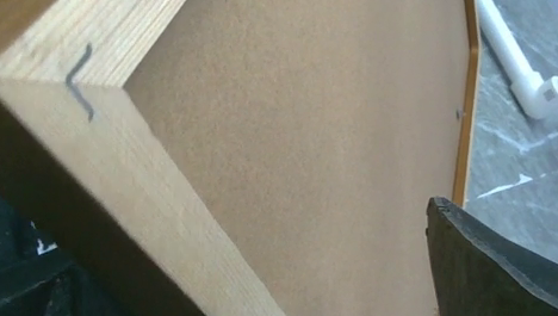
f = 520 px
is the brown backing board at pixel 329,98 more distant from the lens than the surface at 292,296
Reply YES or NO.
YES
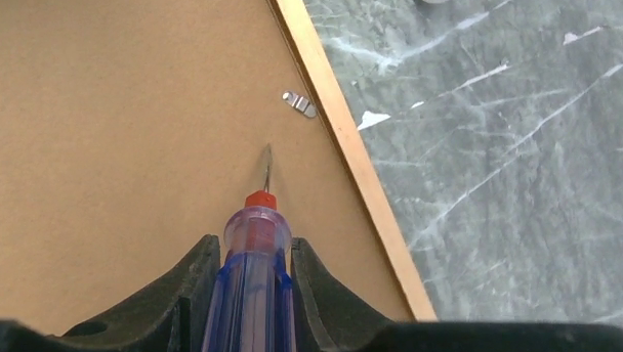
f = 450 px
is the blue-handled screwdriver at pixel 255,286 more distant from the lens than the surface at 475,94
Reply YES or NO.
NO
